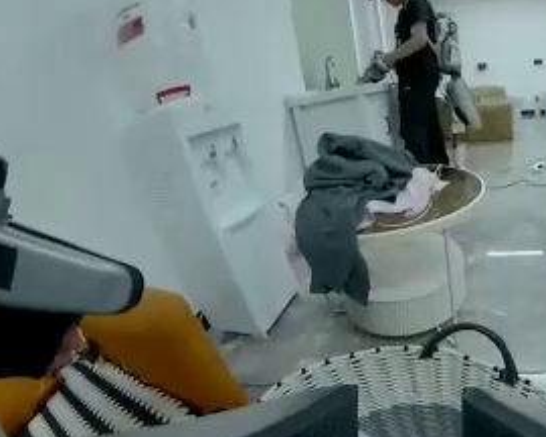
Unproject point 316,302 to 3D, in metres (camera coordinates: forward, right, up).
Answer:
(1.236, 0.163, -0.341)

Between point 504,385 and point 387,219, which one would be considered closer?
point 504,385

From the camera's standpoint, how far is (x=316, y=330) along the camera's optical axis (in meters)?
1.076

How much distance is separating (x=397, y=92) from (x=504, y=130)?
80.78 inches

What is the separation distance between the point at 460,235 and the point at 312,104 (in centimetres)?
108.9

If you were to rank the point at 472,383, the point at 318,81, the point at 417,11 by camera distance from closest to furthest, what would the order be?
the point at 472,383 → the point at 417,11 → the point at 318,81

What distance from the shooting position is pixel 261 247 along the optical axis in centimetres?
115.8

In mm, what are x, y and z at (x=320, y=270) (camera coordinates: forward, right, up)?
(713, 106, -119)

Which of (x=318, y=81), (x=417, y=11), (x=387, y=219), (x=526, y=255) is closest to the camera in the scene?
(x=387, y=219)

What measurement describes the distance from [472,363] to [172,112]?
92.7 cm

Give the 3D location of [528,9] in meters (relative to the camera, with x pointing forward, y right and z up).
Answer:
(3.388, 3.776, 3.756)

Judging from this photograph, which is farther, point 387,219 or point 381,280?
point 381,280

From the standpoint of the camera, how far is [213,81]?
105.9cm

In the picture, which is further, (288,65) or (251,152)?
(288,65)

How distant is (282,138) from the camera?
1.763 m

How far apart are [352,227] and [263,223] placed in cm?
56.0

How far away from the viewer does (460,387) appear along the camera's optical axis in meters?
0.336

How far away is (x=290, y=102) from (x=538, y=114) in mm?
4897

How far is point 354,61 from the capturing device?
9.788 ft

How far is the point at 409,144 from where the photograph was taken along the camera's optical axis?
179.1 centimetres

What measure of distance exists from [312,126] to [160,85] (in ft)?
3.265

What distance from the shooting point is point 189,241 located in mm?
1089

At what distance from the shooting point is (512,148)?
2399 mm
